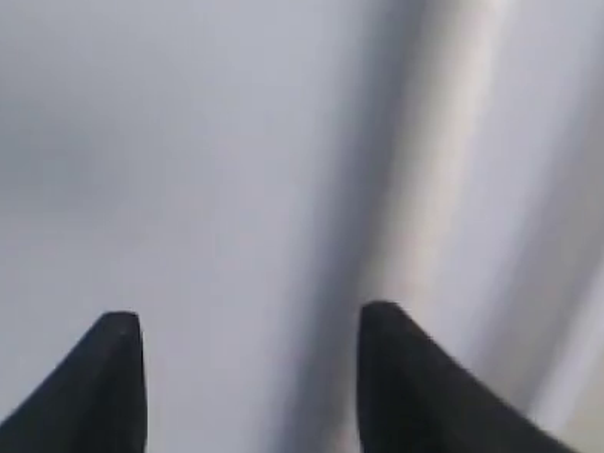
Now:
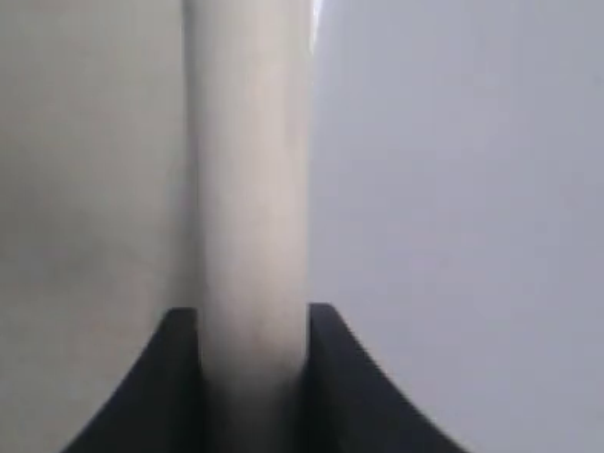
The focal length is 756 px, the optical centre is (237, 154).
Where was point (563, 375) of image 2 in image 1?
[99, 203]
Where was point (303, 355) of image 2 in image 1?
on the gripper
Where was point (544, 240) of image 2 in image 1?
[91, 79]
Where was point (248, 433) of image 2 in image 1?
moved
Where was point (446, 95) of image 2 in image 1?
out of view
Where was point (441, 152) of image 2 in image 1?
out of view
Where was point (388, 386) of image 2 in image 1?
on the gripper
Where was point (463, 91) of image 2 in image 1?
out of view
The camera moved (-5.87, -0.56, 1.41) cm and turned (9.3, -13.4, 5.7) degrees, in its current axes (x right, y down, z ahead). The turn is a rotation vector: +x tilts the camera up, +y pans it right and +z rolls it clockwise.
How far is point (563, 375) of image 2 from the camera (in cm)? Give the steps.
Match in image 1: (99, 203)
Lens distortion: small
With the camera's turn undone = (99, 203) rotated by (-9.3, 13.4, -5.7) degrees = (288, 332)
Parallax in x = 288 - 563 = -275 px
Pixels from centre = 288 - 237 = 51 px
Depth = (focal length * move right - pixels from centre * move ahead) / parallax = (756 * (-5.87) - 51 * 1.41) / (-275) = (-4437.72 - 71.91) / (-275) = -4509.63 / (-275) = 16.4 cm
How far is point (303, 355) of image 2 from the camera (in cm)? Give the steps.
Match in image 1: it moves with the camera, so can't triangulate
Depth: about 9.9 cm
